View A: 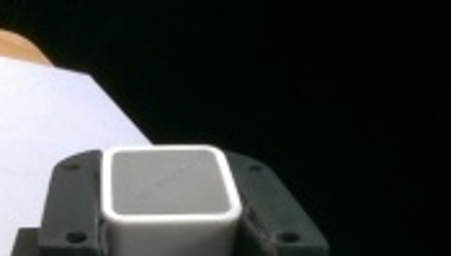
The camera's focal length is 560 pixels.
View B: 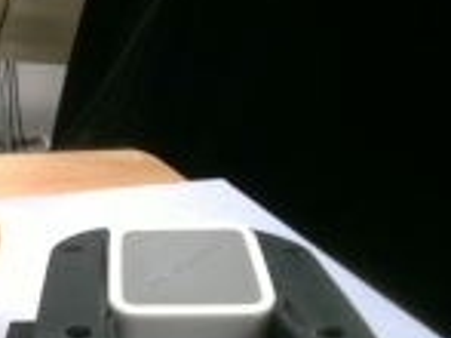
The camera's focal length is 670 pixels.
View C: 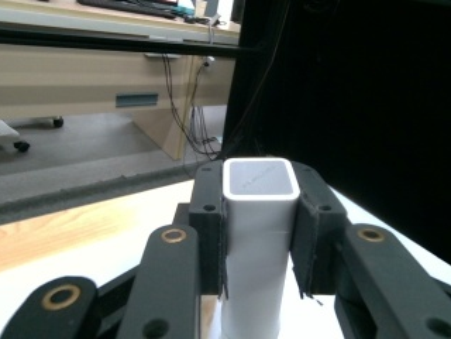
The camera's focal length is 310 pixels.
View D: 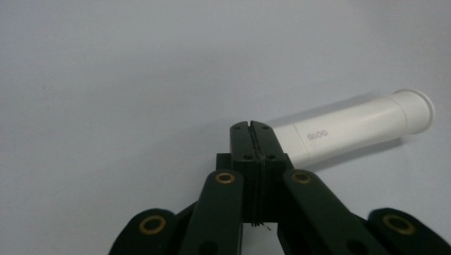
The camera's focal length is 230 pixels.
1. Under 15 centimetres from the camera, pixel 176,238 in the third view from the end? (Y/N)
Y
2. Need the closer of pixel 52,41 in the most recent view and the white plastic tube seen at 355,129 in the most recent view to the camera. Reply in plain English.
Of pixel 52,41 in the most recent view and the white plastic tube seen at 355,129 in the most recent view, the camera is closer to the white plastic tube seen at 355,129 in the most recent view.
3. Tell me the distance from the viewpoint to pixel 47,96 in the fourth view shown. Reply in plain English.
The distance between the lens and pixel 47,96 in the fourth view shown is 12.3 centimetres.
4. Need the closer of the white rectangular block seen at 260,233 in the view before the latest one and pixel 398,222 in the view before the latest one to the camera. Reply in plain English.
Between the white rectangular block seen at 260,233 in the view before the latest one and pixel 398,222 in the view before the latest one, the lens is nearest to the white rectangular block seen at 260,233 in the view before the latest one.
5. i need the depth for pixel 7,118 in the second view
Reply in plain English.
Pixel 7,118 in the second view is at a depth of 182.9 centimetres.
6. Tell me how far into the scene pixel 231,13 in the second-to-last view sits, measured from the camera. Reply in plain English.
The distance from the camera to pixel 231,13 in the second-to-last view comes out to 174.5 centimetres.
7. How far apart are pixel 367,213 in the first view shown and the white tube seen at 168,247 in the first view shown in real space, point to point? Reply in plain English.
The direct distance between pixel 367,213 in the first view shown and the white tube seen at 168,247 in the first view shown works out to 112.1 centimetres.
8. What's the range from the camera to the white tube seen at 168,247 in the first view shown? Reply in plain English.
The white tube seen at 168,247 in the first view shown sits 8.7 centimetres from the camera.
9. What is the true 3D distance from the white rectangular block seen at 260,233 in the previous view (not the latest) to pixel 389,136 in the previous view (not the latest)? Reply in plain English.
The distance from the white rectangular block seen at 260,233 in the previous view (not the latest) to pixel 389,136 in the previous view (not the latest) is 126.0 centimetres.
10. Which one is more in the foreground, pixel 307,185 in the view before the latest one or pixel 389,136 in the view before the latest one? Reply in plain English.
For pixel 307,185 in the view before the latest one versus pixel 389,136 in the view before the latest one, closer to the camera is pixel 307,185 in the view before the latest one.
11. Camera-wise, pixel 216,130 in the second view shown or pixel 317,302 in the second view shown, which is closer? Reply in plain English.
Between pixel 317,302 in the second view shown and pixel 216,130 in the second view shown, the nearer to the camera turns out to be pixel 317,302 in the second view shown.
